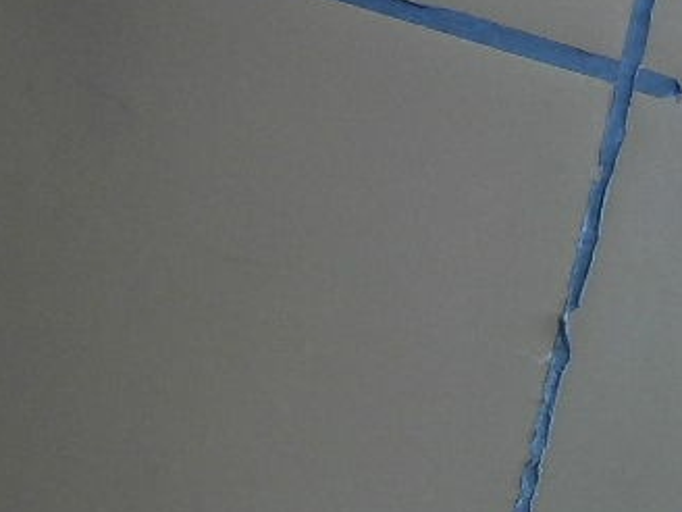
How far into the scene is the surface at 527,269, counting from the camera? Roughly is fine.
Maybe 41 cm.
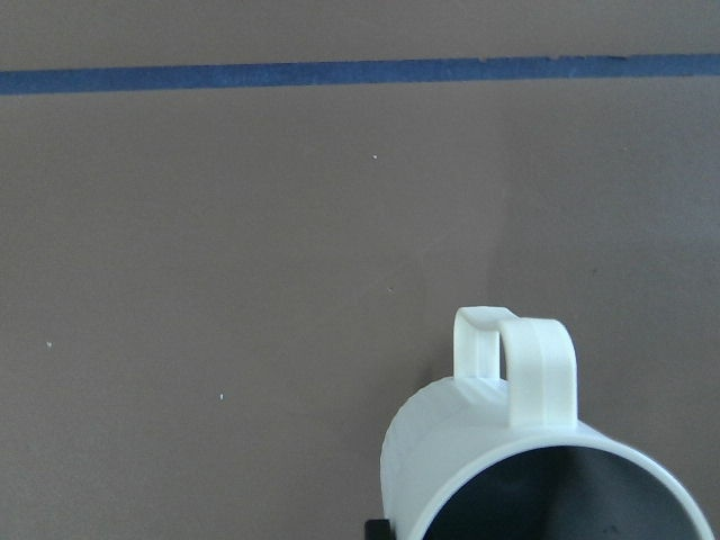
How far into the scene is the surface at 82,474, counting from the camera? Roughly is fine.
Maybe 24 cm.
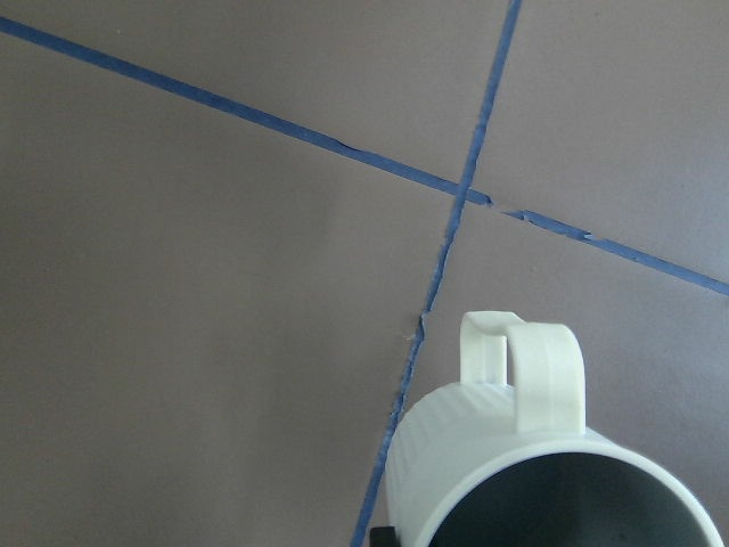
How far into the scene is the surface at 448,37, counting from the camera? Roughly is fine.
Maybe 43 cm.
